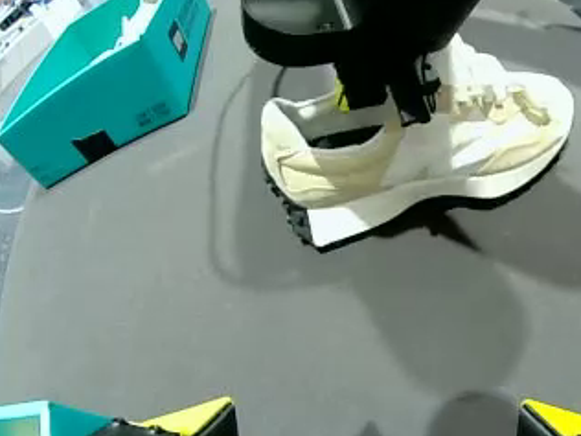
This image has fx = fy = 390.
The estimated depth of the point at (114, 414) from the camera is 13 in.
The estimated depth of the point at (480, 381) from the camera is 9 in.
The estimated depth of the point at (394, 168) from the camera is 11 in.
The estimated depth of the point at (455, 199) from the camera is 13 in.
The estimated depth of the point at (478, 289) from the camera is 11 in.
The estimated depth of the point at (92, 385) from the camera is 14 in.
